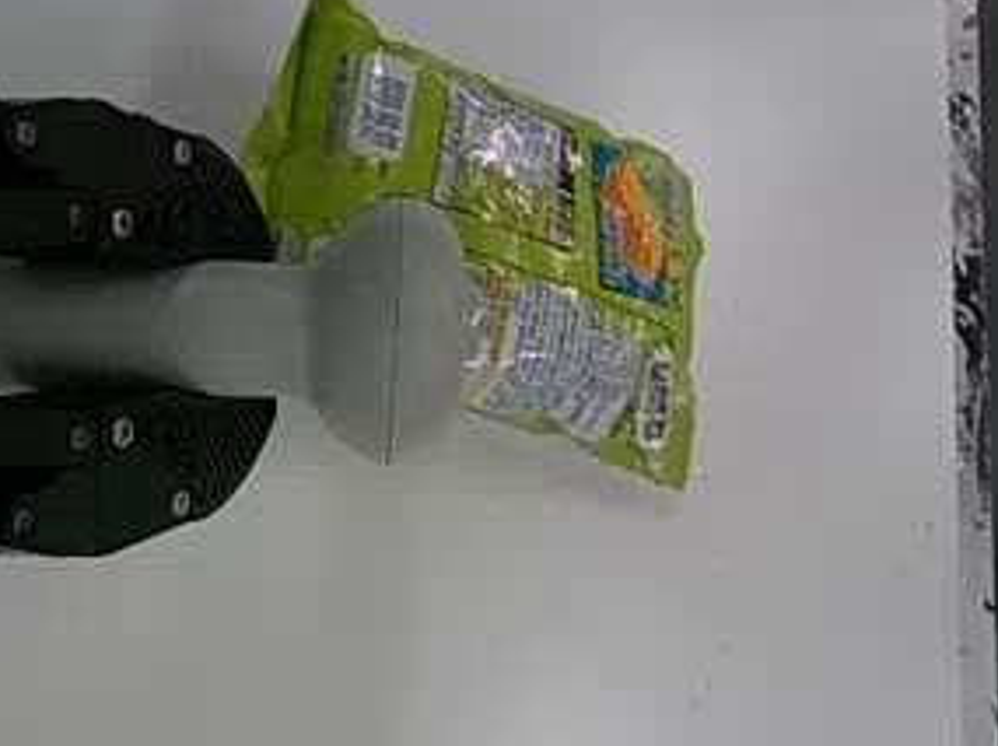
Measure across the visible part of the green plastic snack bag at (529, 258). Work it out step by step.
Real span ≈ 21.3 cm
Edges: (271, 106), (690, 354)
Span in the image = √((690 - 271)² + (354 - 106)²) = 487 px
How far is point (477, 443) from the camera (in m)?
0.34
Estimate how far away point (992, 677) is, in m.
1.72
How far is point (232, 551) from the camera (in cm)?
27.8
